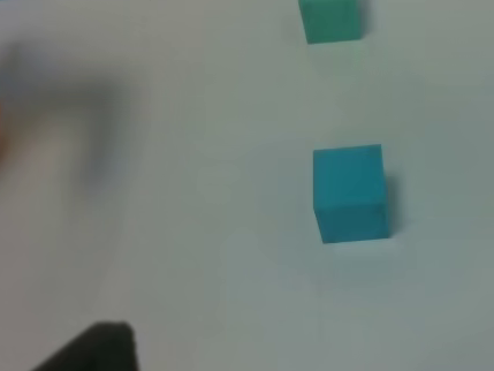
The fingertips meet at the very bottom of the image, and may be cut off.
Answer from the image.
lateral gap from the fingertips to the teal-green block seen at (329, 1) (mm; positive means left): 16
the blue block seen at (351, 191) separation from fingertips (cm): 26.1
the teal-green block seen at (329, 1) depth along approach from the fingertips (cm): 39.2
